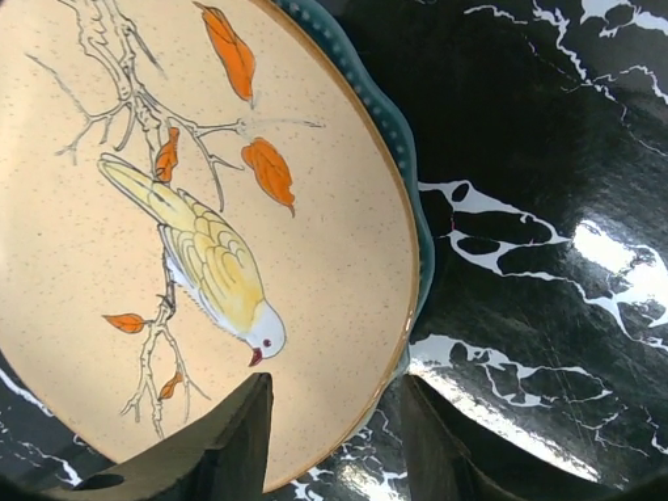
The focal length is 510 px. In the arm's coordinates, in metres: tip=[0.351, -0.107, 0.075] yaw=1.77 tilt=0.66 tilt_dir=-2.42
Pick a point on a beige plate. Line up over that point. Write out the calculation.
Beige plate: at (147, 151)
Going straight down, the gripper lands at: (371, 347)
Offset right in the image ≈ -0.094 m
Offset up in the image ≈ 0.067 m
Image right, in the arm's axes = (cos(yaw), sin(yaw)) = (cos(1.77), sin(1.77)) = (-0.198, 0.980)
Image up, in the arm's axes = (-sin(yaw), cos(yaw)) = (-0.980, -0.198)
Move = offset right · image right + offset up · image up = -0.094 · (-0.198, 0.980) + 0.067 · (-0.980, -0.198) = (-0.047, -0.105) m
Goal = tip + move = (0.351, -0.107) + (-0.047, -0.105) = (0.304, -0.212) m
Distance to move = √((-0.047)² + (-0.105)²) = 0.115 m
Lined up to begin with (within 0.02 m)? 0.115 ≥ 0.02, so no
